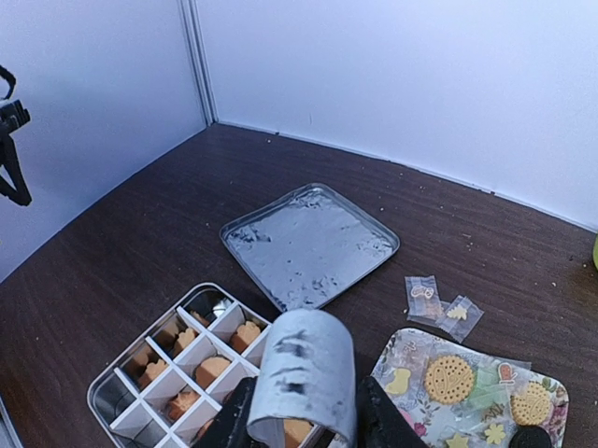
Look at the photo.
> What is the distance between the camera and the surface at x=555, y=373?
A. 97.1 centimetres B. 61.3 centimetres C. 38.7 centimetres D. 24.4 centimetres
D.
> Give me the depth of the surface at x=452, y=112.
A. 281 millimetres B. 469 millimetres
B.
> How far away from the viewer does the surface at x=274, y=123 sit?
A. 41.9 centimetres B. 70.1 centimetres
B.
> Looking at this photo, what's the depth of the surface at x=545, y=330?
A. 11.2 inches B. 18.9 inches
A.
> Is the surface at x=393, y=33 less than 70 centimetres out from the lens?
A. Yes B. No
A.
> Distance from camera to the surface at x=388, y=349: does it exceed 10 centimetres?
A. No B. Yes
B.
